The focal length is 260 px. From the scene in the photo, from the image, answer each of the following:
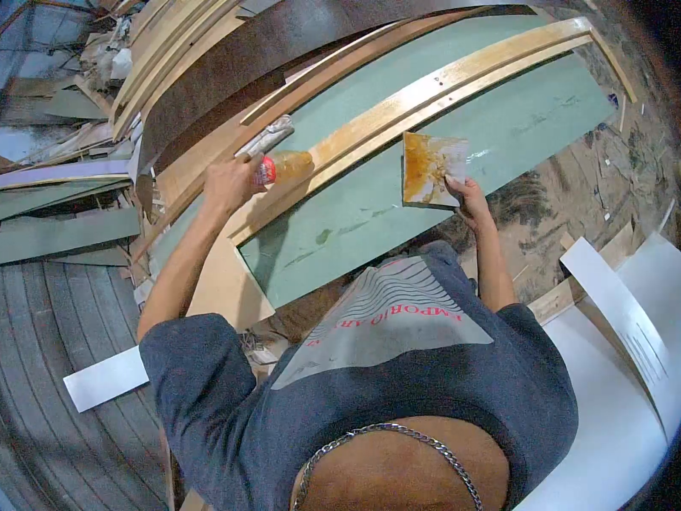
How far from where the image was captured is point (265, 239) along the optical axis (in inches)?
27.42

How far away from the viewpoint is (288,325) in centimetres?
162.1

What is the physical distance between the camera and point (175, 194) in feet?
2.725

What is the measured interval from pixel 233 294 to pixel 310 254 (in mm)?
261

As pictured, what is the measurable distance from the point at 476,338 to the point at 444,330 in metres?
0.035

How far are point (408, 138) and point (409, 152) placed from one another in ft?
0.091

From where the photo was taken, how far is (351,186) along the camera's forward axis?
0.601m

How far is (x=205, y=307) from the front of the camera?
2.553 ft

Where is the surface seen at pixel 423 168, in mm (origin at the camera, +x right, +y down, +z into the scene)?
(170, -172, 488)

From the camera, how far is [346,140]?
1.751ft

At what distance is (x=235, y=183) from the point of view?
15.16 inches

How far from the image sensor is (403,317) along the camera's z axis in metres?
0.288

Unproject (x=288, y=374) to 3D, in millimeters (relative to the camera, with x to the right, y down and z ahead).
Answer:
(-54, 128, 257)

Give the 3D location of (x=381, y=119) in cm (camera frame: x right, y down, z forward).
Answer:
(9.4, -28.9, 50.5)

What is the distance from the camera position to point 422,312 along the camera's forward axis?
0.956ft
